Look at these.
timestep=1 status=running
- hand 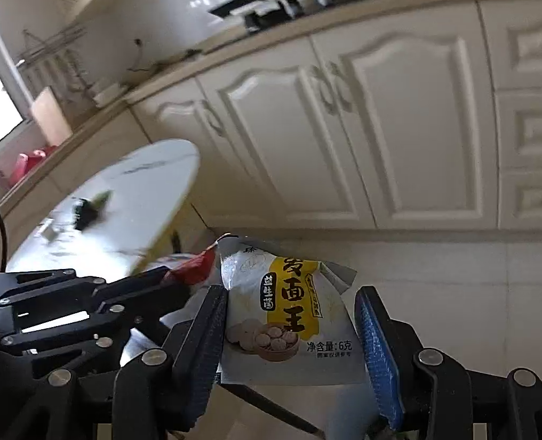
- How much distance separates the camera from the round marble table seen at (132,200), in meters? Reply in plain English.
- The camera sees the round marble table seen at (132,200) at a depth of 0.460 metres.
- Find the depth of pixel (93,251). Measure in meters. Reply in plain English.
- Pixel (93,251) is at a depth of 0.387 metres.
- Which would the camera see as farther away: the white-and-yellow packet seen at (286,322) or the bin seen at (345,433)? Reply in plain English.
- Of the white-and-yellow packet seen at (286,322) and the bin seen at (345,433), the one sitting further away is the bin.
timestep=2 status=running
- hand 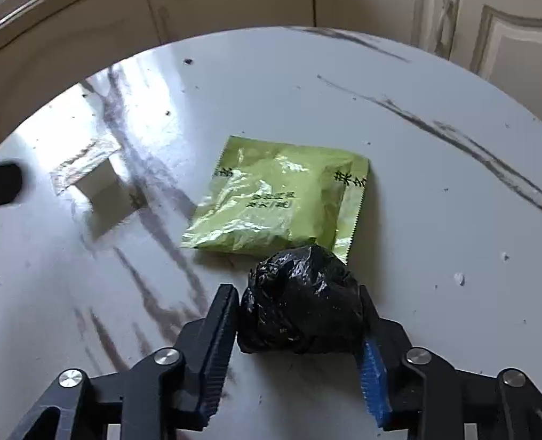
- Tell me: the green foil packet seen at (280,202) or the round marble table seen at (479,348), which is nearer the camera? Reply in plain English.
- Of the green foil packet seen at (280,202) and the round marble table seen at (479,348), the shallower in depth is the round marble table.
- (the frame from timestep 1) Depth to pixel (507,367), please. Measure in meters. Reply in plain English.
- As far as I can tell, pixel (507,367) is 0.600 metres from the camera.
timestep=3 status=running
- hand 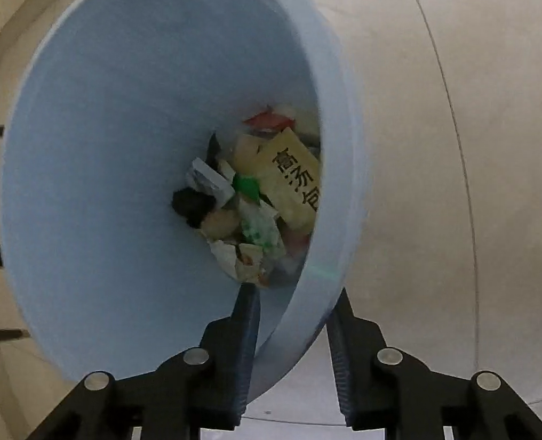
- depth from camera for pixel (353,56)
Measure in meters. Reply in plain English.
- In camera coordinates, pixel (353,56) has a depth of 0.343 metres.
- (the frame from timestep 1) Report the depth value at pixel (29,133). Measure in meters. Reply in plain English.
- In camera coordinates, pixel (29,133) has a depth of 1.228 metres.
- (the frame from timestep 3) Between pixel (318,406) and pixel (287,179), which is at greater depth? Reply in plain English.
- Depth comparison of pixel (318,406) and pixel (287,179): the farther is pixel (318,406).
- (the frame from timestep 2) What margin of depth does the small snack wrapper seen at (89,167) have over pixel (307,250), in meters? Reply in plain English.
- Along the optical axis, the small snack wrapper seen at (89,167) lies beyond pixel (307,250) by 0.056 metres.
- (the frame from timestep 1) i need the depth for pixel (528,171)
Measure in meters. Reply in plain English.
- The distance from the camera to pixel (528,171) is 0.649 metres.
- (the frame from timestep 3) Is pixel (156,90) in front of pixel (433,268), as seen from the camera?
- Yes
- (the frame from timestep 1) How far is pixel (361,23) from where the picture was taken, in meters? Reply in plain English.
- From where the picture was taken, pixel (361,23) is about 0.608 metres away.
